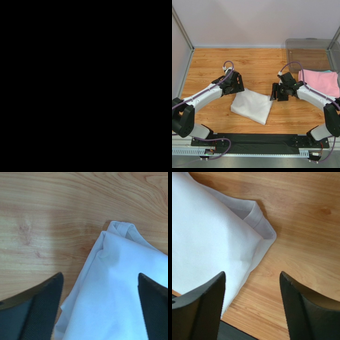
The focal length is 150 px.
The separation between the fingertips and the white cloth at (132, 287) measures 7cm.
